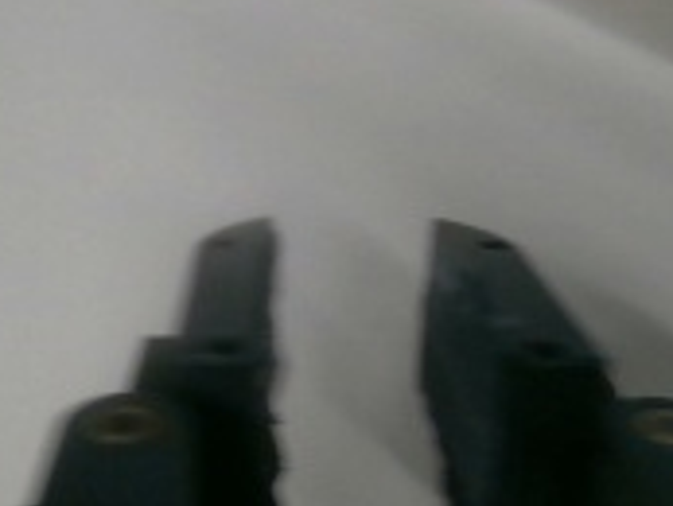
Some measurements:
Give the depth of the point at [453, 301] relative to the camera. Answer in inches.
That's 3.7 inches.
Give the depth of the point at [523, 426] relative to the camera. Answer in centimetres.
Looks like 7.8 centimetres.
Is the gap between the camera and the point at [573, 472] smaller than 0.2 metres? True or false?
True
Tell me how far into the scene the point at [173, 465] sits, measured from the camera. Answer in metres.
Its depth is about 0.067 metres.
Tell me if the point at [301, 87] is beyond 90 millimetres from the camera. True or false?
True
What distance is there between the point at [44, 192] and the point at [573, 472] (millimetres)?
116 millimetres
